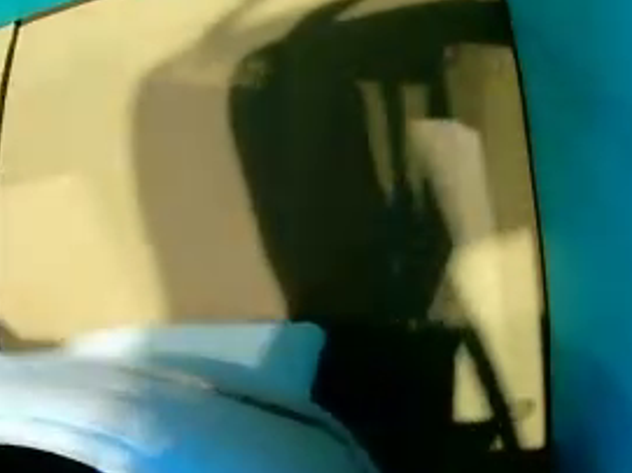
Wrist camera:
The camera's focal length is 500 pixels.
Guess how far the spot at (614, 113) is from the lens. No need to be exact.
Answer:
10 cm
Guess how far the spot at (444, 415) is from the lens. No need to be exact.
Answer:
15 cm
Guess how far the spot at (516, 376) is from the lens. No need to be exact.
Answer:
15 cm
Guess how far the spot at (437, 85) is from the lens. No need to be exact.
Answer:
16 cm
